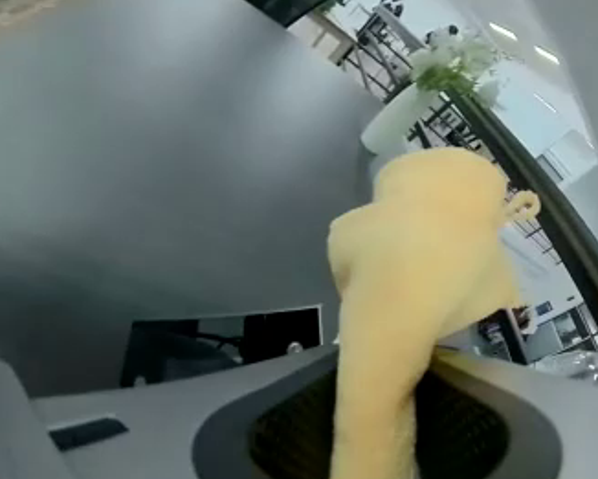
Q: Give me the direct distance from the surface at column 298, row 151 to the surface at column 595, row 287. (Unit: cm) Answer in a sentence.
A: The distance from the surface at column 298, row 151 to the surface at column 595, row 287 is 55 centimeters.
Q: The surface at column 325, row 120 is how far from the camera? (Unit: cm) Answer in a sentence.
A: The distance from the camera to the surface at column 325, row 120 comes out to 54 centimeters.
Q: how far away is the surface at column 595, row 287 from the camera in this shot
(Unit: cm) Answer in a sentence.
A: The distance between the lens and the surface at column 595, row 287 is 29 centimeters.
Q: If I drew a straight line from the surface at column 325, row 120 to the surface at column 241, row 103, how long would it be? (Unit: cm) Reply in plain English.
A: Straight-line distance, the surface at column 325, row 120 to the surface at column 241, row 103: 19 centimeters.
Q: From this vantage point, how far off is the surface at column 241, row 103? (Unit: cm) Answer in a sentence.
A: In this image, the depth of the surface at column 241, row 103 is roughly 42 centimeters.
